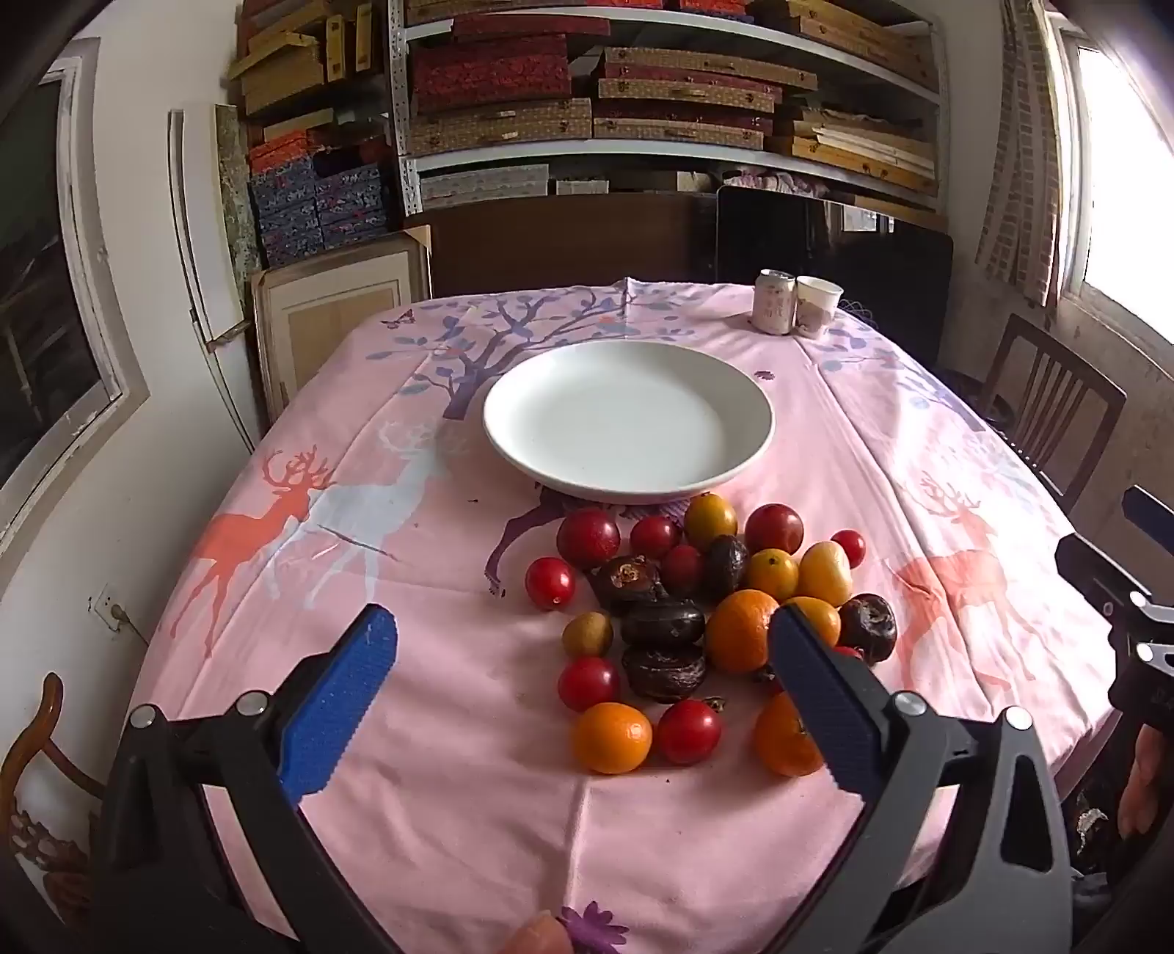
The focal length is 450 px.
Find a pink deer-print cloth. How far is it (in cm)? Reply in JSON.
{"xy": [458, 816], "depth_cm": 16.6}
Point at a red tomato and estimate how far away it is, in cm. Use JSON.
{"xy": [690, 726], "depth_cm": 18.4}
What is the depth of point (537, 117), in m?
0.976
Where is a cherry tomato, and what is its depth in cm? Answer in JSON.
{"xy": [588, 680], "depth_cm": 21.0}
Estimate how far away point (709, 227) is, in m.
1.192
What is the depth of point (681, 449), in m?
0.385
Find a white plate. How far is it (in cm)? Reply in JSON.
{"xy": [613, 422], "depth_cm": 42.2}
